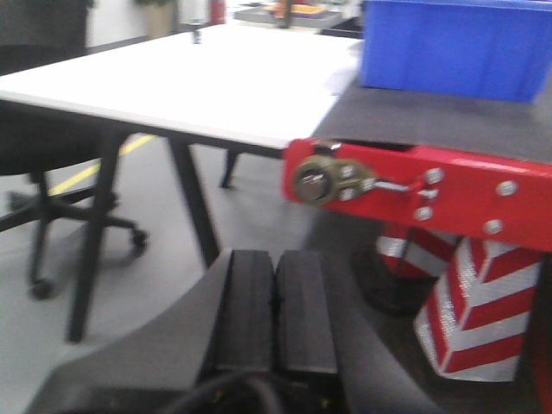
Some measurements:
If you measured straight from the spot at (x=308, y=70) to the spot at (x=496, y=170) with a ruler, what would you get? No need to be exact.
597 mm
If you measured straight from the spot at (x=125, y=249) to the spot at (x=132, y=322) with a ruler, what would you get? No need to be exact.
396 mm
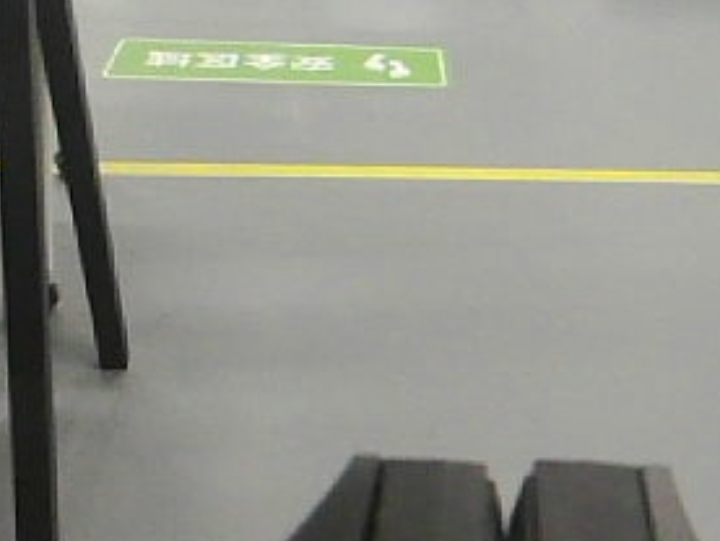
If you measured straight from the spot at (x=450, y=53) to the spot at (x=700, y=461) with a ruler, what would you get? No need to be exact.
1708 mm
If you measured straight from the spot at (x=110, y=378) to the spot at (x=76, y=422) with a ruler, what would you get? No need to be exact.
122 mm
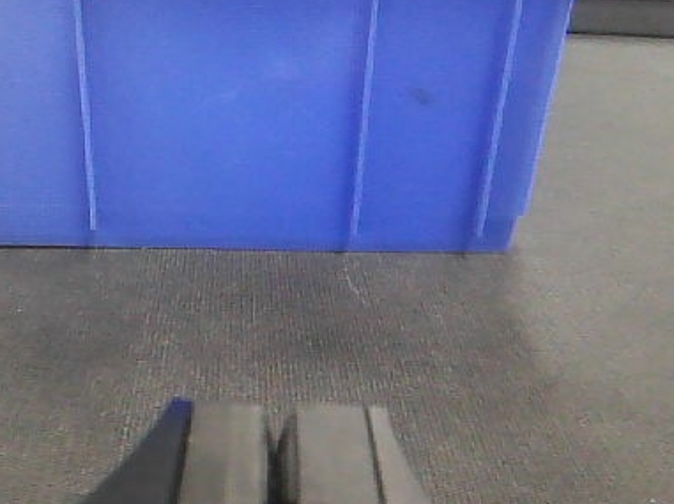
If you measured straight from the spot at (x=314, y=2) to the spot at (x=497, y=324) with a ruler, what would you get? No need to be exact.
170 mm
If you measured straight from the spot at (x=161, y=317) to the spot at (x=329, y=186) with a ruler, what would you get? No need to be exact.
114 mm
